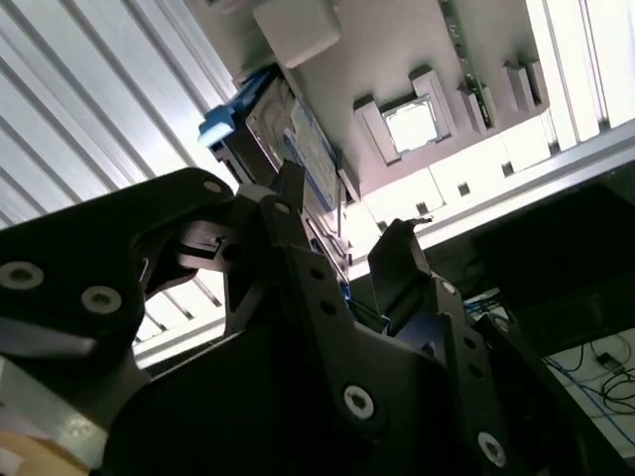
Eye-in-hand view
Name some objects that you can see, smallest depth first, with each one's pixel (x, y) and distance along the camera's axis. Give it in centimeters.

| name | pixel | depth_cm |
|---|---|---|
| hard drive | [266, 126] | 18.9 |
| black cable | [476, 260] | 134.5 |

